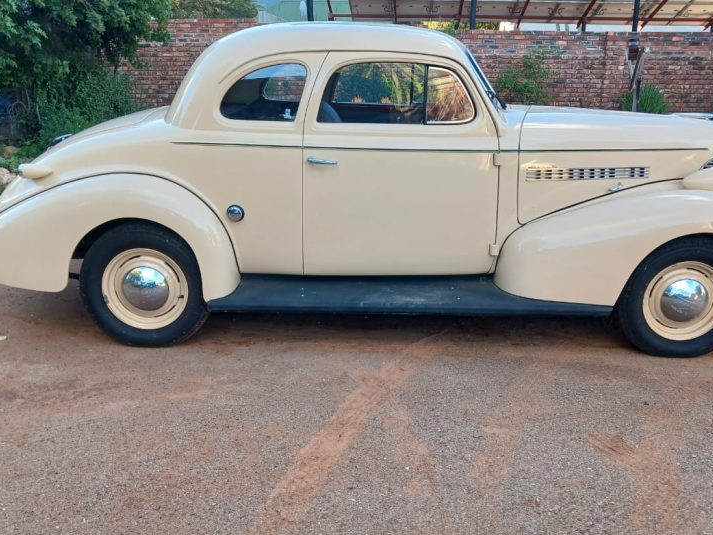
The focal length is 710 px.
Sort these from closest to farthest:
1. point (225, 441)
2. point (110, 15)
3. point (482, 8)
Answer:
point (225, 441)
point (110, 15)
point (482, 8)

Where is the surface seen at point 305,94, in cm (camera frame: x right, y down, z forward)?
(-31, -106, 437)

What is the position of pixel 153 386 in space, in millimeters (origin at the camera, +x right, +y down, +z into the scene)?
(-1128, 661, 3970)

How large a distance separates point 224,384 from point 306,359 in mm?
557

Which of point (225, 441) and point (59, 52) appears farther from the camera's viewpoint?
point (59, 52)

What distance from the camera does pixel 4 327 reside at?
486 centimetres

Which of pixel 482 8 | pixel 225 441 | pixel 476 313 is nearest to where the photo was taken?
pixel 225 441

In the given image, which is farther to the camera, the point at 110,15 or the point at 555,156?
the point at 110,15

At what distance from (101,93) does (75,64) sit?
2.33 feet

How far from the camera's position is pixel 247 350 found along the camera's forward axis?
4483mm

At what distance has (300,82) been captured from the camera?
4.43 meters

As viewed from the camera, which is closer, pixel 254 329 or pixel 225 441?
pixel 225 441

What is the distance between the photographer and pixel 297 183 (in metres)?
4.34

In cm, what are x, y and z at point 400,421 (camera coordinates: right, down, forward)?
(22, 77, 356)

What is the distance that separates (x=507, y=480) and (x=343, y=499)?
0.72 meters

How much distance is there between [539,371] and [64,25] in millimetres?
8505

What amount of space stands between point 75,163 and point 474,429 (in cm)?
288

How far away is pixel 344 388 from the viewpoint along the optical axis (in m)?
3.92

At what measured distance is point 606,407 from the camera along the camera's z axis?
12.2 feet

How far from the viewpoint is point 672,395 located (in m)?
3.85

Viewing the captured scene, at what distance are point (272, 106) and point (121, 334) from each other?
1.71 metres

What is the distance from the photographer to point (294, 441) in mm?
3375

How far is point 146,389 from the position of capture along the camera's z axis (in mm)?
3931
